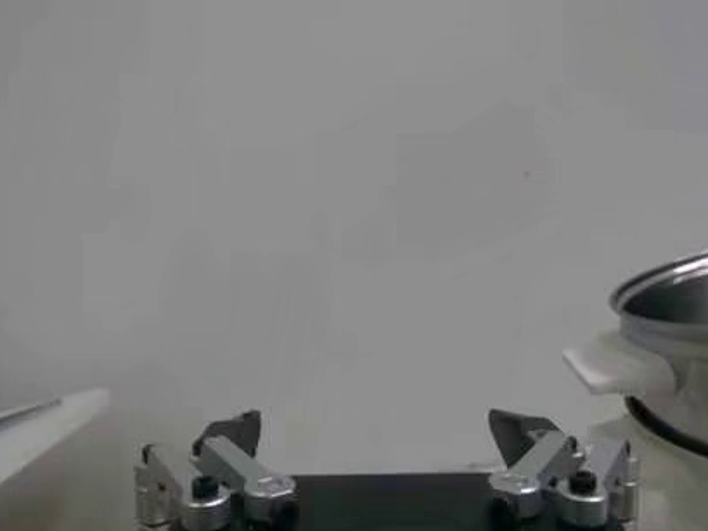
When the spot at (57, 415) and the spot at (684, 90) are compared by distance to the camera, the closer is the spot at (57, 415).
When the spot at (663, 447) and the spot at (40, 185) are compared by distance to the camera, the closer is the spot at (663, 447).
The vector from the spot at (684, 90) to the spot at (40, 185) has a length of 74.4 centimetres.
